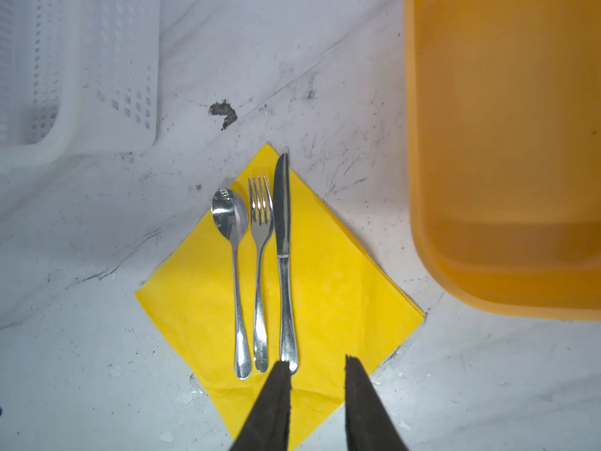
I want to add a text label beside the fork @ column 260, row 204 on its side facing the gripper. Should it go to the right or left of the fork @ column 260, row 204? Right
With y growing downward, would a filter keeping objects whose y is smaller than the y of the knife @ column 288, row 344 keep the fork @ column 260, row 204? Yes
